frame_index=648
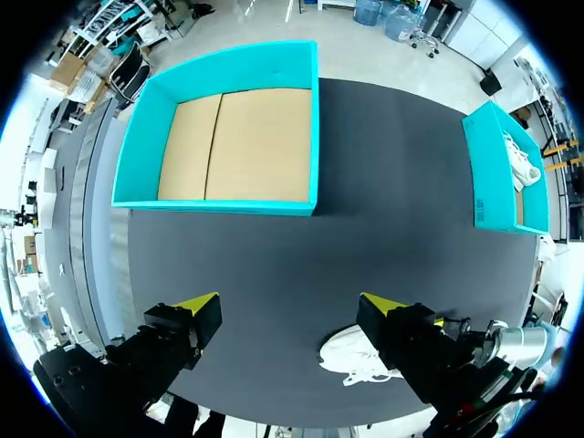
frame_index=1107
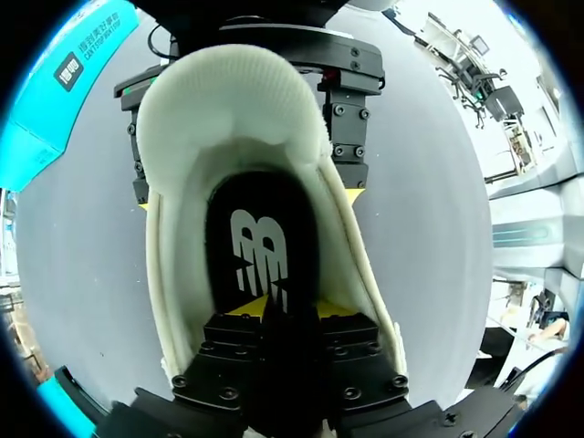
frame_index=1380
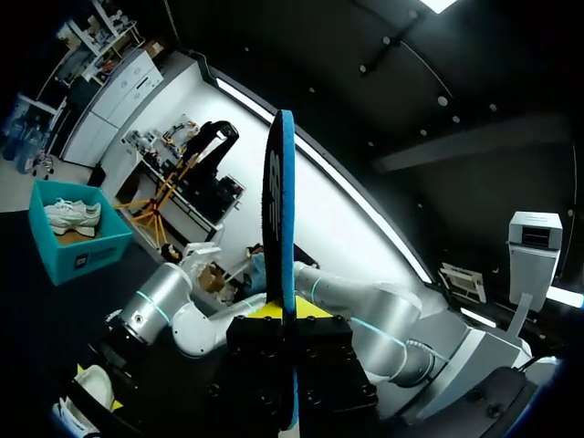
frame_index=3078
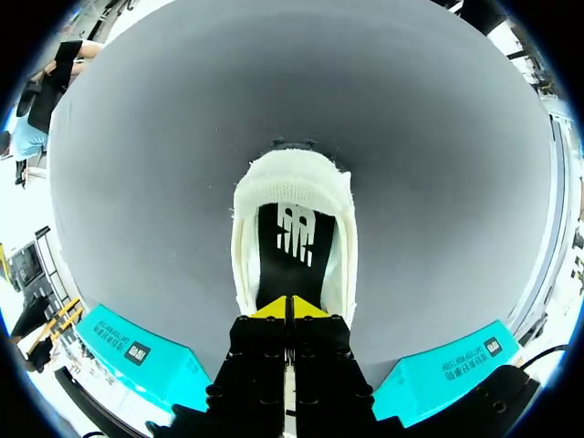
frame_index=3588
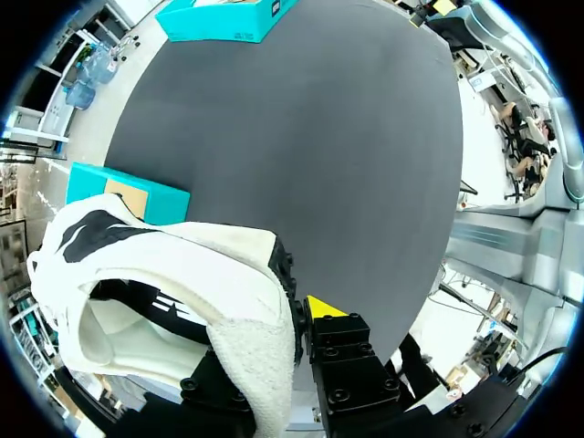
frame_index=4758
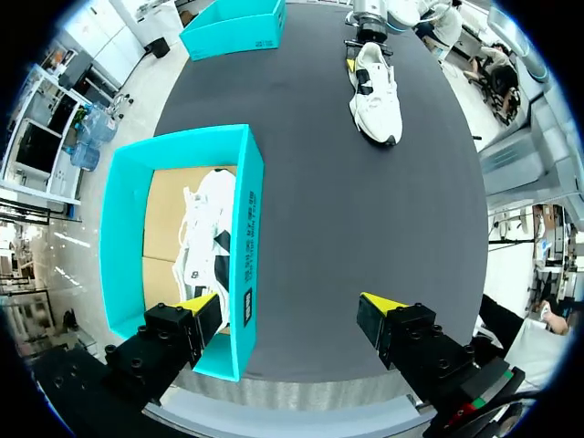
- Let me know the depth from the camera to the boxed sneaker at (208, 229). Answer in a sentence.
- The boxed sneaker at (208, 229) lies at roughly 10.5 in from the camera.
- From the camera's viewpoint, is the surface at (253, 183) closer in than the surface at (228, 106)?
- Yes
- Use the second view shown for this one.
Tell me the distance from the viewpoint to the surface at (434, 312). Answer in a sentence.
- The camera sees the surface at (434, 312) at a depth of 6.4 in.
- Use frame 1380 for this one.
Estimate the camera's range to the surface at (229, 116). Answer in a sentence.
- The distance between the lens and the surface at (229, 116) is 113.1 in.
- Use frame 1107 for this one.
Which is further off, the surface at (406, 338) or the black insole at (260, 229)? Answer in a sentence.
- Of the surface at (406, 338) and the black insole at (260, 229), the one farther from the camera is the surface at (406, 338).
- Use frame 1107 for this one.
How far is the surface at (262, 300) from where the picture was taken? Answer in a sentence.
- The distance from the camera to the surface at (262, 300) comes out to 3.9 in.
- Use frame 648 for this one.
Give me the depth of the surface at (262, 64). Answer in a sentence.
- The depth at the surface at (262, 64) is 10.9 in.
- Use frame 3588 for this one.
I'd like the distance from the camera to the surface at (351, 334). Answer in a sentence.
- Measured from the camera, the surface at (351, 334) is 2.8 in away.
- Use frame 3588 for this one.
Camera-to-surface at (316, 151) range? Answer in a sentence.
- The picture puts the surface at (316, 151) at a depth of 14.3 in.
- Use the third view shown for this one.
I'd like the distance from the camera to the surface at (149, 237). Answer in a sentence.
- The surface at (149, 237) sits 83.2 in from the camera.
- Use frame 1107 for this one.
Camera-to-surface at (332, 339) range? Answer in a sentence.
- The surface at (332, 339) sits 2.5 in from the camera.
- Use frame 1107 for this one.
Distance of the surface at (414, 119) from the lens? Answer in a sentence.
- The camera is separated from the surface at (414, 119) by 7.2 in.
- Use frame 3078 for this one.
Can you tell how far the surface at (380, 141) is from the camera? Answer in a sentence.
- Relative to the camera, the surface at (380, 141) sits at a depth of 6.3 in.
